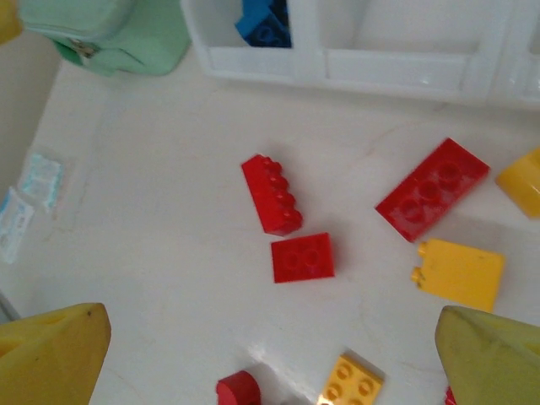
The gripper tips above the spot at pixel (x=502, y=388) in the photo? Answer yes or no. Yes.
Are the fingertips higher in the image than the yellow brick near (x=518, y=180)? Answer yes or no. No.
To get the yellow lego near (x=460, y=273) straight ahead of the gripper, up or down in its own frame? Down.
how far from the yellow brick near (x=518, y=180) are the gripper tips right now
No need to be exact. 7 inches.
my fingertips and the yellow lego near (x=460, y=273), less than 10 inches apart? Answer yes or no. Yes.
